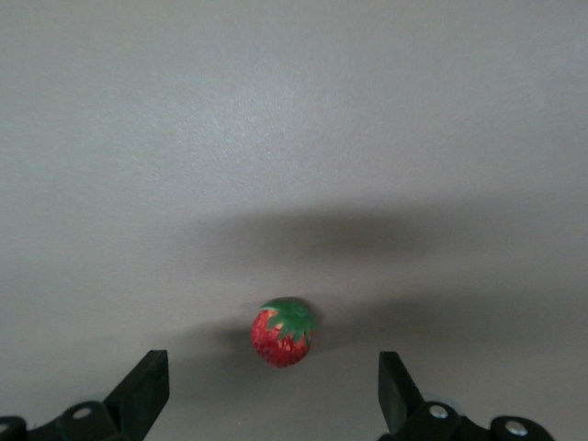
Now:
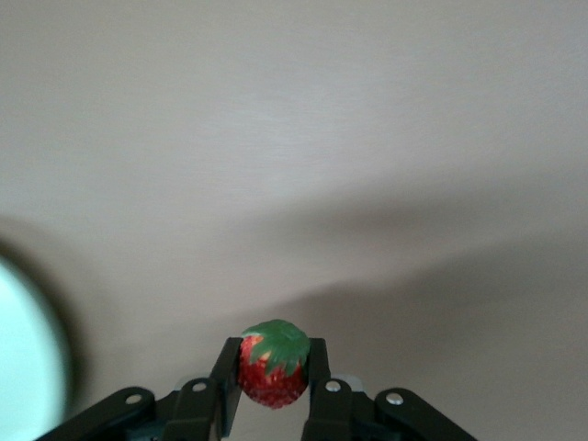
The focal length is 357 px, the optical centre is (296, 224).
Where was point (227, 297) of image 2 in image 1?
[31, 255]
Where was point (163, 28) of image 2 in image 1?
out of view
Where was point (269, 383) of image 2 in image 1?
moved
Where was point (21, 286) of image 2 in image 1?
out of view
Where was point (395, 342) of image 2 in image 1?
[224, 325]
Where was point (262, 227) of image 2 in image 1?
[79, 174]
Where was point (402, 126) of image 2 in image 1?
[250, 75]
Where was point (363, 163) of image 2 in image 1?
[203, 112]
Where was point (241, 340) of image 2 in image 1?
on the gripper
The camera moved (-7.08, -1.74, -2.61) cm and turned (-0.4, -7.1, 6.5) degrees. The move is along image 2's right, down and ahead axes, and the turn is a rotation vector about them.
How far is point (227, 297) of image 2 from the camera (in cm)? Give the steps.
Same point in image 1: (31, 255)
Lens distortion: small
Corrected for the turn = (31, 255) rotated by (0.4, 7.1, -6.5) degrees = (99, 275)
Parallax in x = 99 - 227 = -128 px
Pixels from centre = 99 - 296 = -197 px
Depth = (focal length * move right - pixels from centre * move ahead) / parallax = (357 * (-7.08) - (-197) * (-2.61)) / (-128) = (-2527.56 - 514.17) / (-128) = -3041.73 / (-128) = 23.8 cm
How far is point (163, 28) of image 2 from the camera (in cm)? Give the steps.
Same point in image 1: out of view, so can't triangulate
Depth by eye ~ 21.5 cm
